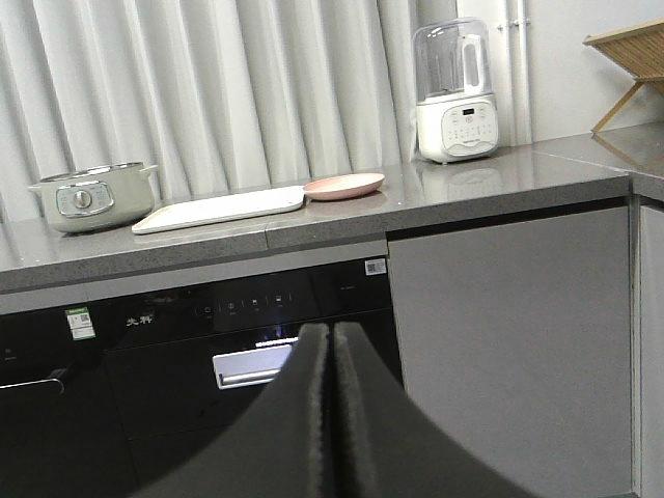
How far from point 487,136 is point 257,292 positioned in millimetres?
753

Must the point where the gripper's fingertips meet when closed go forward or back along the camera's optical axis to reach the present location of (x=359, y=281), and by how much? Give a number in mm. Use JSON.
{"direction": "forward", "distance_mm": 883}

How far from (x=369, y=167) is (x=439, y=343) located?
719mm

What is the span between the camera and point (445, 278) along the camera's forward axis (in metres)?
1.003

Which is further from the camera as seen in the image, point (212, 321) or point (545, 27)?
point (545, 27)

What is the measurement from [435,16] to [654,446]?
1238 mm

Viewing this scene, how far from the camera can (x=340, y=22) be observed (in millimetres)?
1508

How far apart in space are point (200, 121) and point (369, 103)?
510mm

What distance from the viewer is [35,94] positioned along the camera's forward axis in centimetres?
153.9

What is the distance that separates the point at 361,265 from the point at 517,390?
1.411 ft

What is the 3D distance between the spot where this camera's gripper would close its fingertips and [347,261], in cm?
87.4

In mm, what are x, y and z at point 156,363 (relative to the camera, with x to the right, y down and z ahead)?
(-358, 267, 1056)

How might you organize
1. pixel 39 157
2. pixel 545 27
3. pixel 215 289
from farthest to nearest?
pixel 39 157, pixel 545 27, pixel 215 289

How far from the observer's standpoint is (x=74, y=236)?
121.0 cm

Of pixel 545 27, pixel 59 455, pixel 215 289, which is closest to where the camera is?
pixel 215 289

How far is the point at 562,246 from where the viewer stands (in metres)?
0.993

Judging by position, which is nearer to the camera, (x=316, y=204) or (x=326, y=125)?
(x=316, y=204)

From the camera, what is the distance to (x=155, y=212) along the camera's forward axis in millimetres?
1253

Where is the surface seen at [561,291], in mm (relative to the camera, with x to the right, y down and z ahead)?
(456, 114, 1024)

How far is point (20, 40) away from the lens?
4.928 feet

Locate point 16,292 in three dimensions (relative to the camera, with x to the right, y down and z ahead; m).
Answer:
(-0.611, 0.114, 1.004)

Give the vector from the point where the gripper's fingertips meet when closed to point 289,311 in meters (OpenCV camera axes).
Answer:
(-0.084, 0.128, 0.914)

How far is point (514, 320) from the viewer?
103.5 cm

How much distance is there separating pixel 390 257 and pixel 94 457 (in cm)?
76.1

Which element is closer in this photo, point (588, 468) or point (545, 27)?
point (588, 468)

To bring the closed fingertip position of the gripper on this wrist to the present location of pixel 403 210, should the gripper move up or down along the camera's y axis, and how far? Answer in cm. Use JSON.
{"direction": "up", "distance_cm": 7.4}

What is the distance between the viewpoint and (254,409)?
79 mm
